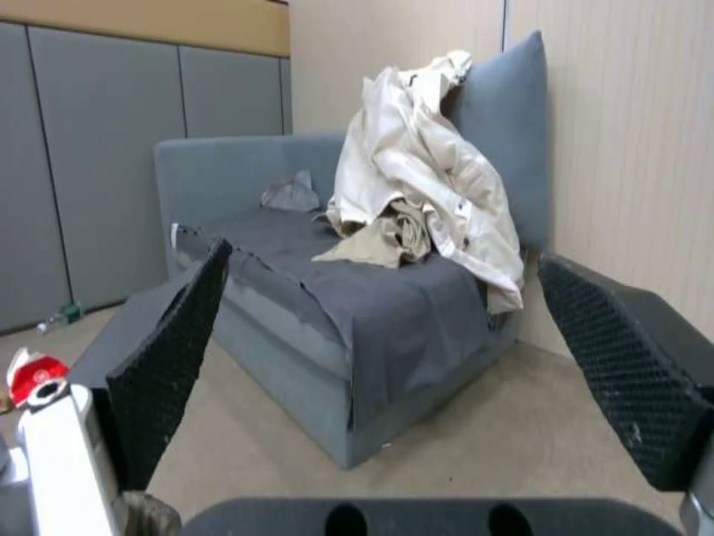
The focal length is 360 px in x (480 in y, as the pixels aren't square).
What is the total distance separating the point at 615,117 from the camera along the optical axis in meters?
0.933

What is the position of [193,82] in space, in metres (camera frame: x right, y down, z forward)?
(-0.763, -0.651, 1.679)

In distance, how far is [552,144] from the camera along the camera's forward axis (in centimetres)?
105.1

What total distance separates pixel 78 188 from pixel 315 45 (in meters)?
1.143

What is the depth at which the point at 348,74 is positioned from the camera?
163.7 cm

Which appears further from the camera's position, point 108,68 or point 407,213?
point 108,68

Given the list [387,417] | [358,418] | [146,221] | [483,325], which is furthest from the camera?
[146,221]

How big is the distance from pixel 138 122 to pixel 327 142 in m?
0.826

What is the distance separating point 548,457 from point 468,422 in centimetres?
17.8

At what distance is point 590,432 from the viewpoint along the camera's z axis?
83.1cm

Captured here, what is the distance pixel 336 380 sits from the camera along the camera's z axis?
728 mm

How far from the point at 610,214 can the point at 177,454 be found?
1.183 m

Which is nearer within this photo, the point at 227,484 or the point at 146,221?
the point at 227,484

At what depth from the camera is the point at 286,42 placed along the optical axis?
1.921m

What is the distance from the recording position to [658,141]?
87.6 centimetres

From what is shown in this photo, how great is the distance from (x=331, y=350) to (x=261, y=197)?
1.201 m

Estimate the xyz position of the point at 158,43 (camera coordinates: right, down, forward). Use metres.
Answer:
(-0.870, -0.739, 1.574)

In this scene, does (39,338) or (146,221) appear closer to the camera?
(39,338)

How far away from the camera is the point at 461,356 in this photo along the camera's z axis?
86.2 cm

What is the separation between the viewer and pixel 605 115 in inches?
37.32

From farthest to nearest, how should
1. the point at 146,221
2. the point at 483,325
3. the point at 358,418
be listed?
the point at 146,221
the point at 483,325
the point at 358,418

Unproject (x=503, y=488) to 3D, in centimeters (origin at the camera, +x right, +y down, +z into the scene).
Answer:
(29.2, 33.0, 72.0)

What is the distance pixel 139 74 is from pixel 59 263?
67.9cm
